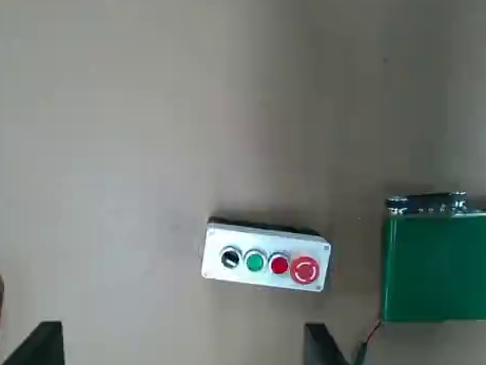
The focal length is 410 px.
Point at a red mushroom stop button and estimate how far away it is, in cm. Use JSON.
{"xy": [304, 267], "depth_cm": 54.1}
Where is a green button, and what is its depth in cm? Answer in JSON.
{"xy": [254, 260], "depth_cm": 54.9}
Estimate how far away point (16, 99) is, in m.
0.585
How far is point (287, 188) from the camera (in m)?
0.609
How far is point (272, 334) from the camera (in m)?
0.650
